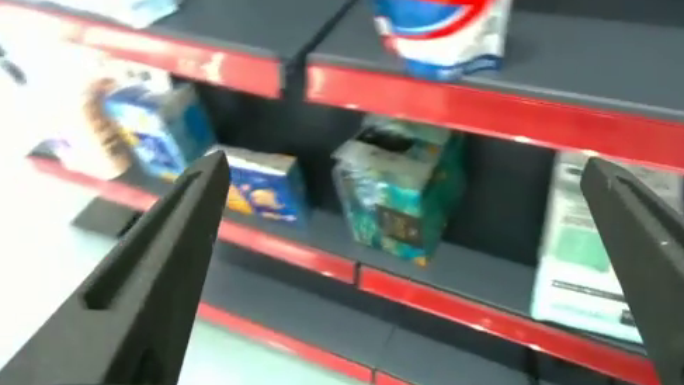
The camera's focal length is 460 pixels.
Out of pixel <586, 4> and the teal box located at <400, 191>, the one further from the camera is the teal box located at <400, 191>.
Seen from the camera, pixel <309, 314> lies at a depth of 105.2 cm.
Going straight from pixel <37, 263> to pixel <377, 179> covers 133.5 cm.
